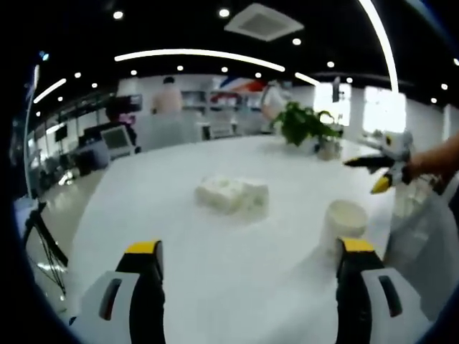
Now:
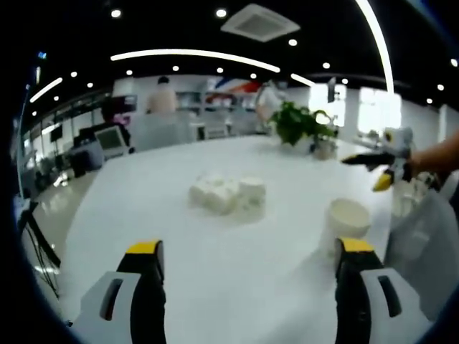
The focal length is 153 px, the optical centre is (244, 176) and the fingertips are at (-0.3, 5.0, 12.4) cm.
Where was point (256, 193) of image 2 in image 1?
[259, 193]
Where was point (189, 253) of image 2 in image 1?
[194, 251]
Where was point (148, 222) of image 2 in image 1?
[153, 222]
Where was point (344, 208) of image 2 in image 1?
[343, 210]
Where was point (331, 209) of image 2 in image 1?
[330, 210]
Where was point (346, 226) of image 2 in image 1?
[343, 227]
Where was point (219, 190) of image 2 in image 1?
[224, 190]
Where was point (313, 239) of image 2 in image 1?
[314, 239]
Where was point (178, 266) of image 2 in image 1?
[182, 264]
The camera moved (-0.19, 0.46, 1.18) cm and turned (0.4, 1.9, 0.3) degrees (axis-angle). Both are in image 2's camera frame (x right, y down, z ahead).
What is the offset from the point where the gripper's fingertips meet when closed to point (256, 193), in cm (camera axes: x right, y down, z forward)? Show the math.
Match in image 1: (259, 193)
Lens distortion: small
With the camera's turn undone = (259, 193) rotated by (-0.4, -1.9, -0.3) degrees = (254, 194)
Parallax in x = 254 − 256 = -2 px, too small to triangulate
Estimated depth ≈ 29.0 cm
Right of the camera = (x − centre x) × depth ÷ focal length = (256 − 244) × 29.0 ÷ 153 = 2.3 cm
Down from the camera = (y − centre y) × depth ÷ focal length = (193 − 176) × 29.0 ÷ 153 = 3.2 cm
Offset = (right, down, depth) − fingertips = (2.3, 3.2, 29.0) − (-0.3, 5.0, 12.4) = (2.6, -1.8, 16.6) cm
If I closed now, would that point be between the fingertips? no
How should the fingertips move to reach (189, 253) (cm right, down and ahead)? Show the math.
Match in image 1: (194, 251)
Lens distortion: too large to triangulate
Estimated depth ≈ 22.3 cm
Right of the camera ≈ -9.3 cm
Down from the camera ≈ 13.0 cm
Offset = (right, down, depth) − fingertips = (-9.3, 13.0, 22.3) − (-0.3, 5.0, 12.4) = (-9.0, 8.0, 9.9) cm
If I closed now, would that point be between the fingertips? no
